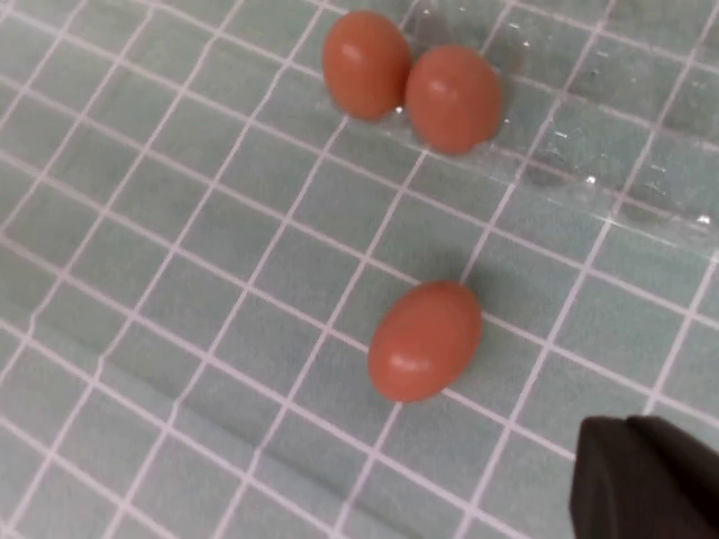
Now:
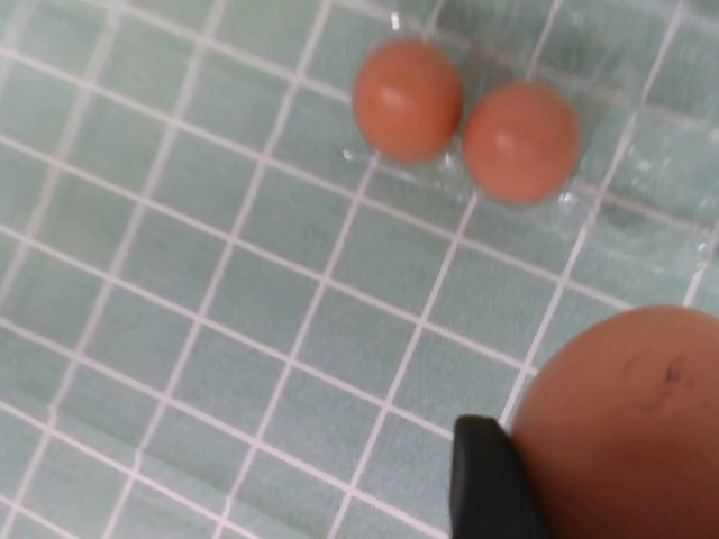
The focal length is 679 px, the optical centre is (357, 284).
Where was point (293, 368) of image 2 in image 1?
[249, 294]
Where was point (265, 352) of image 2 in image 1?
[227, 278]
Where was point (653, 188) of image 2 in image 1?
[572, 156]
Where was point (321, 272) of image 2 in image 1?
[285, 213]
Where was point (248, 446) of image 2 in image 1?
[200, 360]
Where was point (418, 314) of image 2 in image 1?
[363, 252]
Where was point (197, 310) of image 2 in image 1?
[174, 241]
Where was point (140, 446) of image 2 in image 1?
[104, 356]
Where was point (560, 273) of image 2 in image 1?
[487, 221]
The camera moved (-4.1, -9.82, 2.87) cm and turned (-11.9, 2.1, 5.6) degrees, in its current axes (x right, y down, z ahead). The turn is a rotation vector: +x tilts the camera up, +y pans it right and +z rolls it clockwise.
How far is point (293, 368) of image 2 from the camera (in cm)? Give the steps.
Same point in image 1: (249, 294)
Lens distortion: small
Corrected for the turn = (249, 294) rotated by (11.9, -2.1, -5.6) degrees = (216, 163)
Parallax in y = 163 − 368 = -205 px
Pixels from centre = 163 − 284 = -121 px
Depth = (focal length × move down − pixels from centre × move ahead) ÷ parallax = (679 × (-9.82) − (-121) × 2.87) ÷ (-205) = (-6667.78 − (-347.27)) ÷ (-205) = -6320.51 ÷ (-205) = 30.8 cm
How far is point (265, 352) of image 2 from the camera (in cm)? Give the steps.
Same point in image 1: (227, 278)
Lens distortion: small
Corrected for the turn = (227, 278) rotated by (11.9, -2.1, -5.6) degrees = (191, 149)
Parallax in y = 149 − 352 = -203 px
Pixels from centre = 149 − 284 = -135 px
Depth = (focal length × move down − pixels from centre × move ahead) ÷ parallax = (679 × (-9.82) − (-135) × 2.87) ÷ (-203) = (-6667.78 − (-387.45)) ÷ (-203) = -6280.33 ÷ (-203) = 30.9 cm
